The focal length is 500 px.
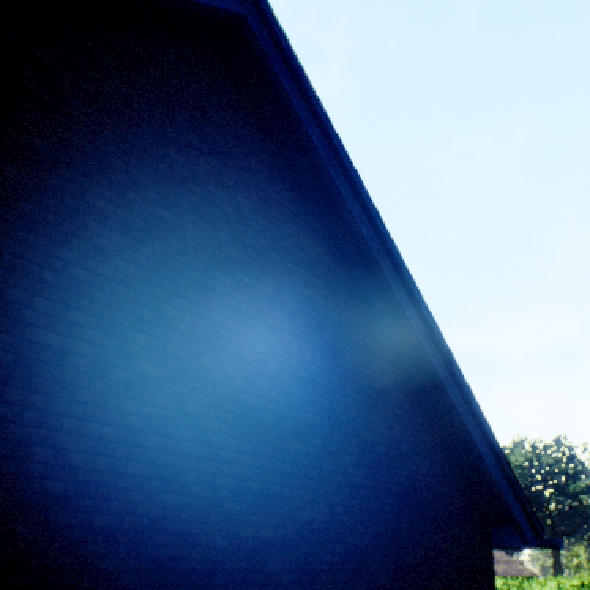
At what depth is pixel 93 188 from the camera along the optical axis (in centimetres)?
370

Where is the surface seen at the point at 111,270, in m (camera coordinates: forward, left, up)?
(3.58, 1.23, 0.15)

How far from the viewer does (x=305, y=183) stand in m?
5.42

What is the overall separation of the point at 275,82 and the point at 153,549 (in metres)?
4.01

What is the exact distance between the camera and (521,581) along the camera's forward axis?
34.3 m

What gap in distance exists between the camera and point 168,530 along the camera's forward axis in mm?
3244

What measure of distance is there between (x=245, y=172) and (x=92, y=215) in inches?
66.1

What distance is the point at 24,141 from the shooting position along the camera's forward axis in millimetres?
3460

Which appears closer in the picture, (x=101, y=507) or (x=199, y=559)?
(x=101, y=507)

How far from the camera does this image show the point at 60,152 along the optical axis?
361cm

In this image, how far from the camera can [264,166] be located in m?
5.13

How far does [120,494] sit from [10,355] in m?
1.03

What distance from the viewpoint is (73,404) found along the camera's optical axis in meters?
3.11

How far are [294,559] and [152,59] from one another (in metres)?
4.25

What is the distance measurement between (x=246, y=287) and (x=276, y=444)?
135 cm

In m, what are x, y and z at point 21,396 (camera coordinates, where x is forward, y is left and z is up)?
(2.93, 1.51, -0.58)

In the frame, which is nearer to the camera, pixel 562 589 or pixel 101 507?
pixel 101 507

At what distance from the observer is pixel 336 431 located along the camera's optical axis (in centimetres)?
468

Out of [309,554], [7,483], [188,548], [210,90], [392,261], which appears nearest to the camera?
[7,483]

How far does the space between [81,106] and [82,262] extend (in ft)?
3.89

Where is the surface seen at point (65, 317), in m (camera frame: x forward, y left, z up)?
(3.25, 1.40, -0.16)

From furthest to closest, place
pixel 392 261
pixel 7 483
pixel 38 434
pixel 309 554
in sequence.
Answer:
pixel 392 261
pixel 309 554
pixel 38 434
pixel 7 483

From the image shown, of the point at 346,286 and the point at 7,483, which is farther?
the point at 346,286
